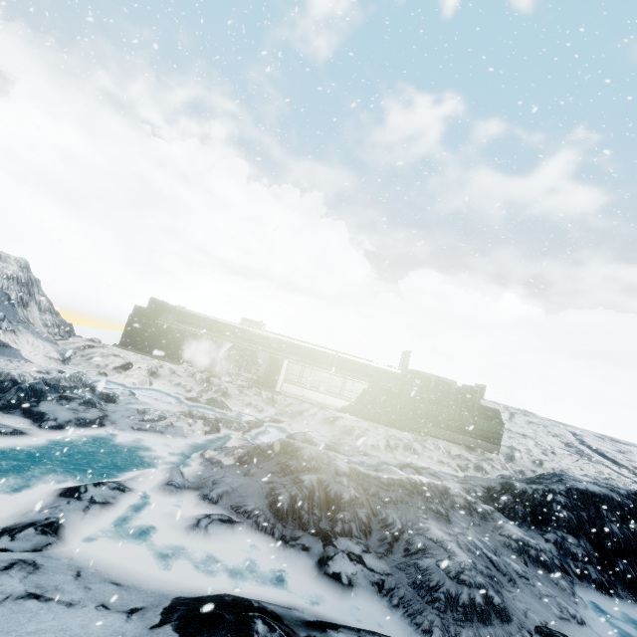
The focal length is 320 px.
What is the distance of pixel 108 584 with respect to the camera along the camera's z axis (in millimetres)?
5293

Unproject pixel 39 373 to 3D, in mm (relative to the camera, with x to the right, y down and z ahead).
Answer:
(-13991, 2768, 15961)

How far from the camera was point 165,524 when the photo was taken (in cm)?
755

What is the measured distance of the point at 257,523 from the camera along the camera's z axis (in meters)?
8.28

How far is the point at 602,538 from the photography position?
1211 cm

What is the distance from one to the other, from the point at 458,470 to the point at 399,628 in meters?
16.4

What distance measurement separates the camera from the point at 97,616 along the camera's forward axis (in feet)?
14.9

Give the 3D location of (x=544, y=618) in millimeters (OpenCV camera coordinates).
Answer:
(5524, 7320, 7770)

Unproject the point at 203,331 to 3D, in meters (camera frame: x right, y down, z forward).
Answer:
(-9.94, 1.16, 27.55)

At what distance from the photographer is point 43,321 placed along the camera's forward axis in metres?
22.3

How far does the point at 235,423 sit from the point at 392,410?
46.4 ft

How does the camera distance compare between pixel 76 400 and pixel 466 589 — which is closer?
pixel 466 589

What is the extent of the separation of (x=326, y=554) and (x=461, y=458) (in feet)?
58.5

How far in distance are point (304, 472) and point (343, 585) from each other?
11.7 ft

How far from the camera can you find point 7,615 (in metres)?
4.18

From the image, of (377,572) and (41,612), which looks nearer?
(41,612)

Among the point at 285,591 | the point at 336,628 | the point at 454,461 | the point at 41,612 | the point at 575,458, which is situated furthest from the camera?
the point at 575,458

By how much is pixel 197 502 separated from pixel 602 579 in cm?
1325

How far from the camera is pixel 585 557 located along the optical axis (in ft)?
36.5

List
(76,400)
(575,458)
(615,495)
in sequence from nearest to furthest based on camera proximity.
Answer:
(76,400), (615,495), (575,458)

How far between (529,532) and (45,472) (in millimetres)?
16351

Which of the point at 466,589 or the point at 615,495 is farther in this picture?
the point at 615,495

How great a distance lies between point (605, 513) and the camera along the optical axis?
1303 centimetres
